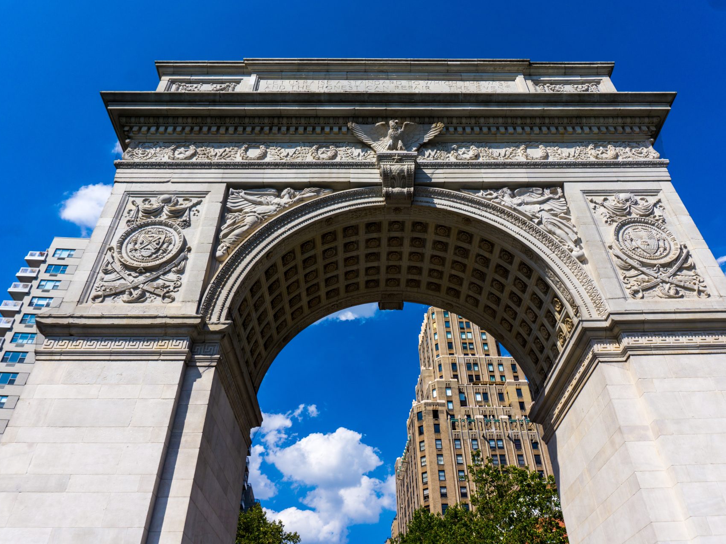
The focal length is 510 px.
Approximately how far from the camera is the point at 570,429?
49.2ft

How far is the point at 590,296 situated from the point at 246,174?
11411mm

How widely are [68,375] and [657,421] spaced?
14152 mm

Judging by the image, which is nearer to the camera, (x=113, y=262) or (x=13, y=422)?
(x=13, y=422)

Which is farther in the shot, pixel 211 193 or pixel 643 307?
pixel 211 193

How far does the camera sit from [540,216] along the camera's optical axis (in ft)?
52.6

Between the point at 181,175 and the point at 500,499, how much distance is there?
3141cm

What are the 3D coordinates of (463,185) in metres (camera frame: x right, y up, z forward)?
(3.38, 2.89, 16.89)

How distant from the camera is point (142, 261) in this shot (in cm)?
1486

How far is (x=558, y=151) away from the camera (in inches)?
704

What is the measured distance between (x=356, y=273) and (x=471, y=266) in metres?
4.42

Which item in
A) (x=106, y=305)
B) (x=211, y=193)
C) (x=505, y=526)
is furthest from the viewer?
(x=505, y=526)

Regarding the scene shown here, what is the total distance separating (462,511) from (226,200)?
3548 centimetres

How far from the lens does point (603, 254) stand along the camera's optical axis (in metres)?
14.9

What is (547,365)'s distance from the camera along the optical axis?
16.9m

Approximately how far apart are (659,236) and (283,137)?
506 inches

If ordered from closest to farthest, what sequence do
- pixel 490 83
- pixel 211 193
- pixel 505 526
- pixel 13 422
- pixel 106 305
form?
pixel 13 422, pixel 106 305, pixel 211 193, pixel 490 83, pixel 505 526

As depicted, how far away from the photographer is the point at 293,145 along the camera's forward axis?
714 inches

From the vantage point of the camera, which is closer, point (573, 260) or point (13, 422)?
point (13, 422)

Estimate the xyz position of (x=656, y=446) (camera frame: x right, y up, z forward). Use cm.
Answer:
(679, -404, 1154)

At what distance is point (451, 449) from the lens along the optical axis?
7906 centimetres

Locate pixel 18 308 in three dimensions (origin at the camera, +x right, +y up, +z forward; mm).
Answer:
(-41645, -4438, 62180)

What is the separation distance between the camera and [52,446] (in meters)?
11.5
